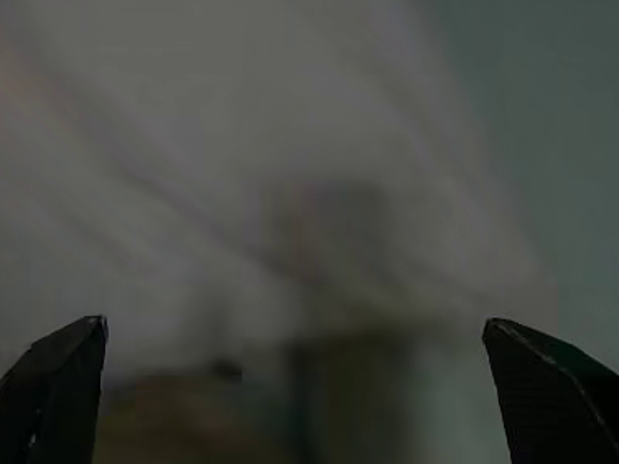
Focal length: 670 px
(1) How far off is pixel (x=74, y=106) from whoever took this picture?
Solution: Approximately 27.4 cm.
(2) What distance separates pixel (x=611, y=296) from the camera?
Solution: Roughly 37.0 cm.
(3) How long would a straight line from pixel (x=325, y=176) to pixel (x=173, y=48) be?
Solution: About 8.4 cm, straight-line.
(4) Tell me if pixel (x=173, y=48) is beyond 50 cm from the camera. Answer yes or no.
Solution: No
